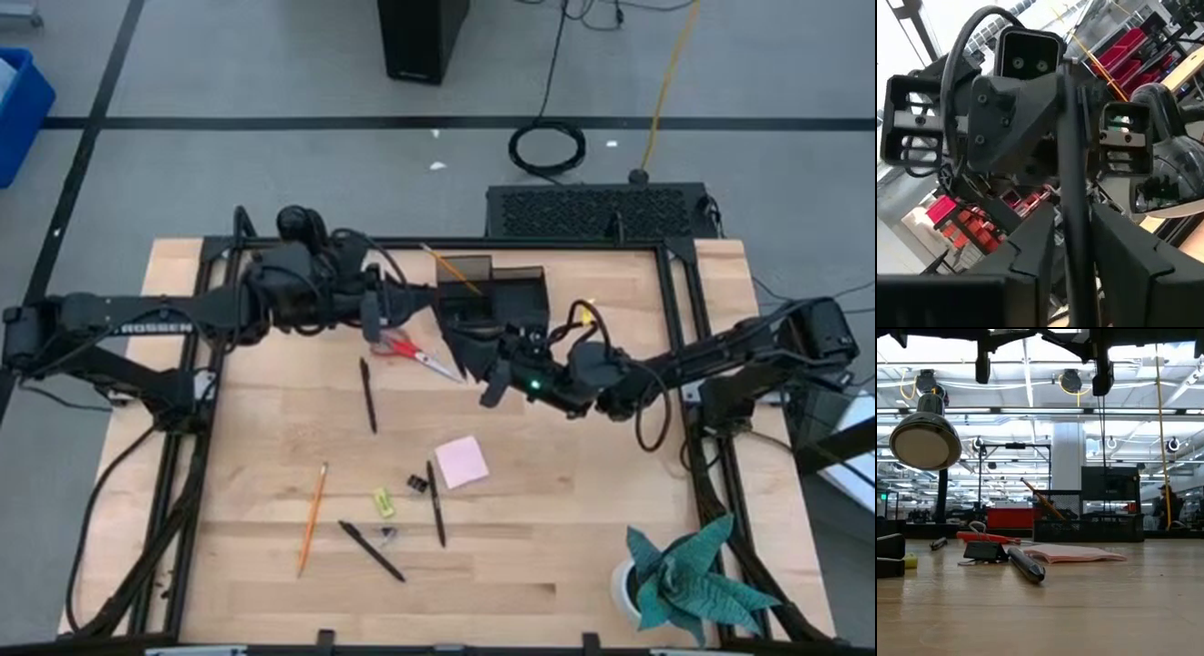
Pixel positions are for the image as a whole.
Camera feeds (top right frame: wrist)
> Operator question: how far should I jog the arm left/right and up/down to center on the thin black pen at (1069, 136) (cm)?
0.0 to the left and 2.6 up
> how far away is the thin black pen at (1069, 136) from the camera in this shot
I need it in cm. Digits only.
11.4
